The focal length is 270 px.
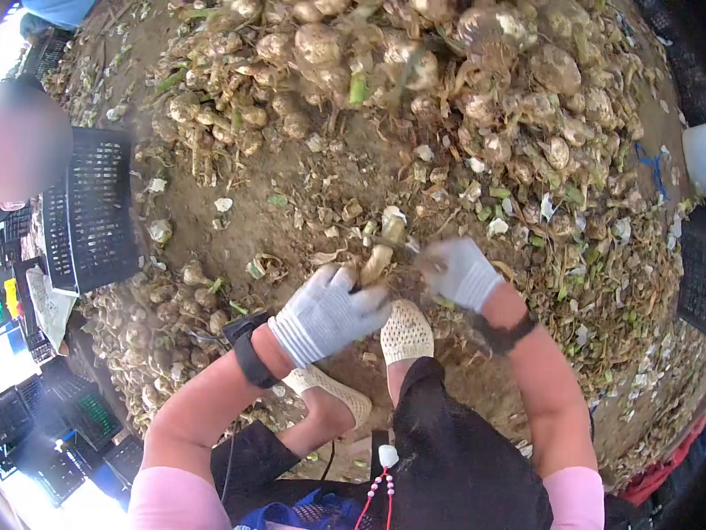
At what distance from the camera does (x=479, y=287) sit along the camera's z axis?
0.30 metres

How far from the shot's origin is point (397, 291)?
475mm

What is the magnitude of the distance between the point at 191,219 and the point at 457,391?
0.70m

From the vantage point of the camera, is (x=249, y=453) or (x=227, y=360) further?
(x=249, y=453)

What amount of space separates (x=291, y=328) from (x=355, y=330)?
0.07 m

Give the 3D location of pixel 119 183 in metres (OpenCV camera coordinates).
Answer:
(-0.637, -0.226, 0.510)

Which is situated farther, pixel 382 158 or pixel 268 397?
pixel 268 397

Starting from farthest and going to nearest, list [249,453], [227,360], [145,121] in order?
[145,121], [249,453], [227,360]

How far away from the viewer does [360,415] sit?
0.49 metres

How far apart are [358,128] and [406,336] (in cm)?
36.6

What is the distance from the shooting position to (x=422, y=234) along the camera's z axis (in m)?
0.44

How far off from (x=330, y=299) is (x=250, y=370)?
11.5 cm

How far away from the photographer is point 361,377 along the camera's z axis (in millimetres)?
525

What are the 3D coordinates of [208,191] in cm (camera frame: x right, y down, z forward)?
(-31.2, -16.0, 51.0)

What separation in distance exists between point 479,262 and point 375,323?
0.517 ft

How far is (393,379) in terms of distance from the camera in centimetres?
45.0

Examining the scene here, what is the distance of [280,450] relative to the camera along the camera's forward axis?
0.40 m

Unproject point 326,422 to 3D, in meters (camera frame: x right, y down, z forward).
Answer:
(-0.049, 0.306, 0.463)

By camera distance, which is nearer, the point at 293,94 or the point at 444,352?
the point at 293,94

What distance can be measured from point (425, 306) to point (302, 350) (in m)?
0.26

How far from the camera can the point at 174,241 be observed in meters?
0.56

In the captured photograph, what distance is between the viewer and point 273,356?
26.2 centimetres

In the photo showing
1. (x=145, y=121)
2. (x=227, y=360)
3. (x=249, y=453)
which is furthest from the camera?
(x=145, y=121)
